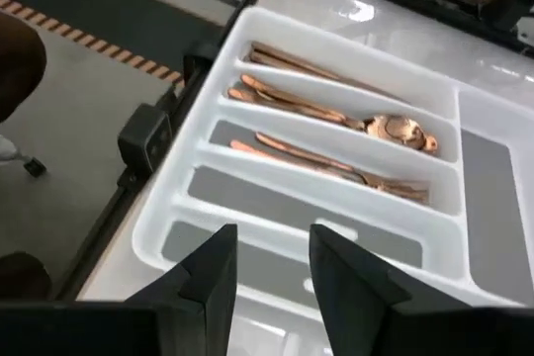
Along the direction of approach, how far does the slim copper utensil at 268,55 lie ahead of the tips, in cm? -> 30.7 centimetres from the fingertips.
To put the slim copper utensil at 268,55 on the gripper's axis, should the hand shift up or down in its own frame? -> It's up.
